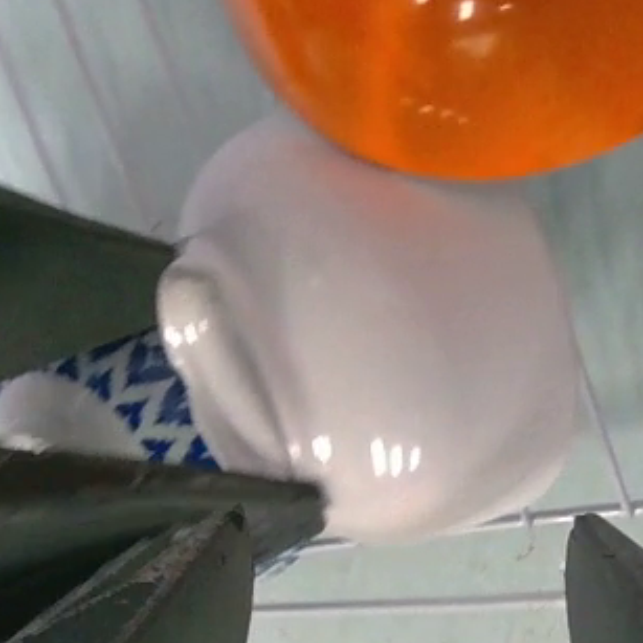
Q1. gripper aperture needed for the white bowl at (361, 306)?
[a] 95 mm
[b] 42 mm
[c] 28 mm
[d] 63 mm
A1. d

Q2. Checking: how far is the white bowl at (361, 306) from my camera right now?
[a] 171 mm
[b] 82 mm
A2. a

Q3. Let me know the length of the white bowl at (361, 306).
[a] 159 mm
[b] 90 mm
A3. b

